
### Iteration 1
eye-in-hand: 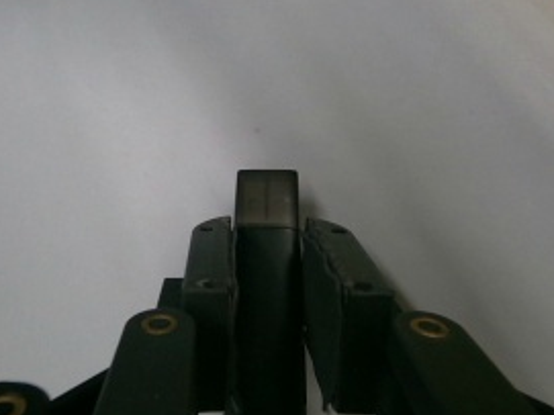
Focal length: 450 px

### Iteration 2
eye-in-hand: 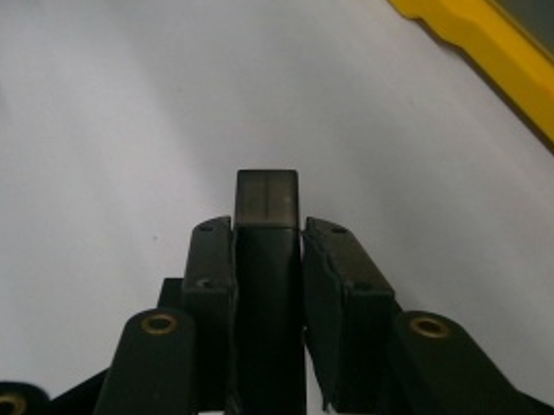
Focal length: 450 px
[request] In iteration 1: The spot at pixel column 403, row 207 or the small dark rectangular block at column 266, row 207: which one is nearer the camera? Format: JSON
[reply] {"value": "small dark rectangular block at column 266, row 207"}
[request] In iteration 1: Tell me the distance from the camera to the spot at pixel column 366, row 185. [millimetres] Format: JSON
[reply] {"value_mm": 132}
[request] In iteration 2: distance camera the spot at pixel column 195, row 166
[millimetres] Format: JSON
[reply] {"value_mm": 191}
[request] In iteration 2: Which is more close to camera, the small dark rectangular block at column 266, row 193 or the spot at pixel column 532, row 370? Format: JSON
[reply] {"value": "small dark rectangular block at column 266, row 193"}
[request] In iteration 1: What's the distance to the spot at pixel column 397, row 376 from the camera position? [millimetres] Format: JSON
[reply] {"value_mm": 65}
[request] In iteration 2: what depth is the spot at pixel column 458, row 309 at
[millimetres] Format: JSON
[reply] {"value_mm": 170}
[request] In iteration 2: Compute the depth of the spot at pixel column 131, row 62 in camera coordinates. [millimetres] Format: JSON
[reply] {"value_mm": 214}
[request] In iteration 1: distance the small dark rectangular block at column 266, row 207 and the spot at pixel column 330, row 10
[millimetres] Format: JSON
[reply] {"value_mm": 92}
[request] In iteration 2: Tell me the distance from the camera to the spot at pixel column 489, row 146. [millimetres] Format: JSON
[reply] {"value_mm": 198}
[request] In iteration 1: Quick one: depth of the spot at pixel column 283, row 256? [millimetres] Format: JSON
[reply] {"value_mm": 91}
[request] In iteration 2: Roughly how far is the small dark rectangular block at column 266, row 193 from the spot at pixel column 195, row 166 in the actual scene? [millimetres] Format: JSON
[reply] {"value_mm": 101}
